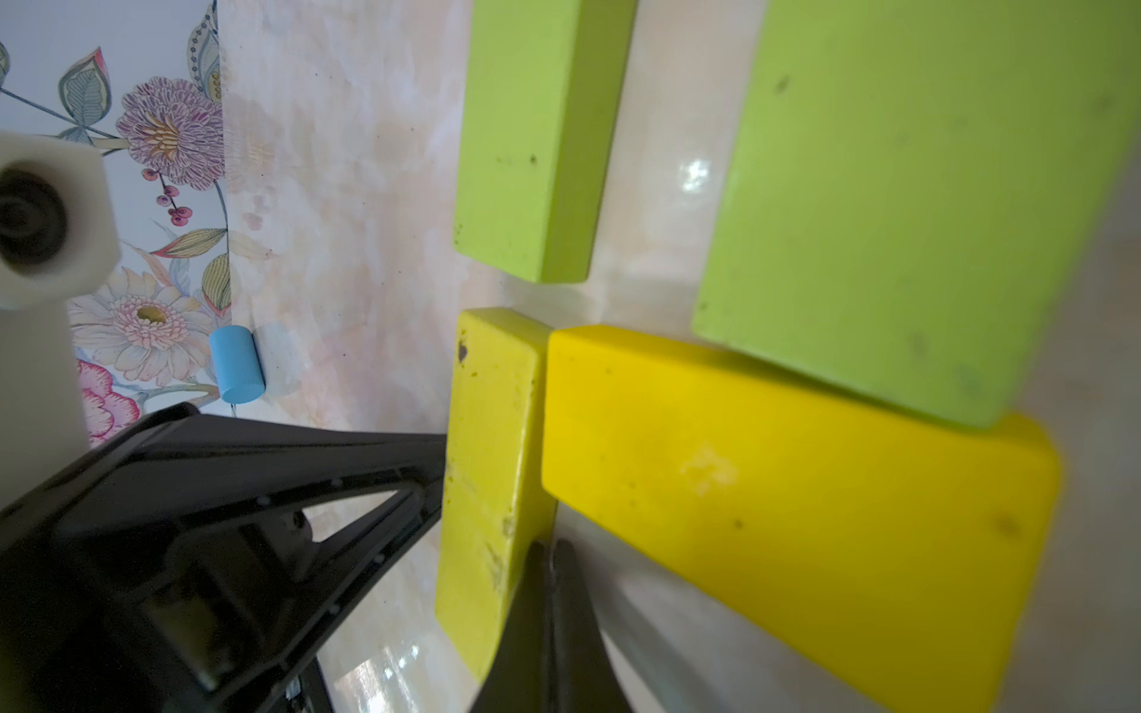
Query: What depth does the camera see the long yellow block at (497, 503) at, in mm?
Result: Looks like 85 millimetres.
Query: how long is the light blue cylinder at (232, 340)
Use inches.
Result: I'd put the light blue cylinder at (232, 340) at 2.4 inches.
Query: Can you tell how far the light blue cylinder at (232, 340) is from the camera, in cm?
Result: Around 33.3 centimetres.
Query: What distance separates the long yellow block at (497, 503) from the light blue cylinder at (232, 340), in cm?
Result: About 36.1 centimetres apart.
